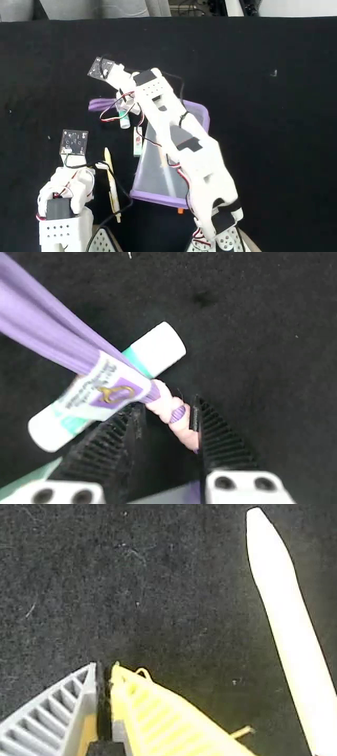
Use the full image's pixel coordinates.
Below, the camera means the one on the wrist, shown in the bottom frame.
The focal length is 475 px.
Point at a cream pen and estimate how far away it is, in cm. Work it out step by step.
Pixel: (301, 654)
Edges: (290, 690), (330, 677)
Size in the image = √((330 − 290)² + (690 − 677)²) = 42 px
Physical size ≈ 1.3 cm
Depth = focal length × physical size / size in the image = 475 × 1.3 / 42 = 14.7 cm
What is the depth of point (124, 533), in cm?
17.6
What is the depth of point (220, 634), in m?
0.170
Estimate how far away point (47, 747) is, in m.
0.098
